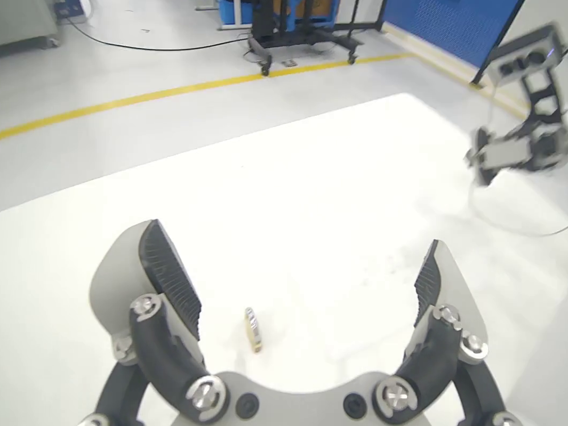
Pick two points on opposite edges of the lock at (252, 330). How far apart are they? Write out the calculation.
True size ~ 5.3 cm
Opposite edges: (247, 307), (257, 352)
Size in pixels = sqrt((257 - 247)**2 + (352 - 307)**2) = 46 px
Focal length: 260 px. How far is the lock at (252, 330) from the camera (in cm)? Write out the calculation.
Distance from the camera = focal length * true size / size in pixels = 260 * 5.3 / 46 = 30.0 cm
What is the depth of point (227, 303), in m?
0.322
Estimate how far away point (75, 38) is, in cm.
198.2
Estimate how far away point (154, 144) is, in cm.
144.5
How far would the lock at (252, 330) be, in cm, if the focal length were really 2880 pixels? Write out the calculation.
Distance from the camera = focal length * true size / size in pixels = 2880 * 5.3 / 46 = 331.8 cm
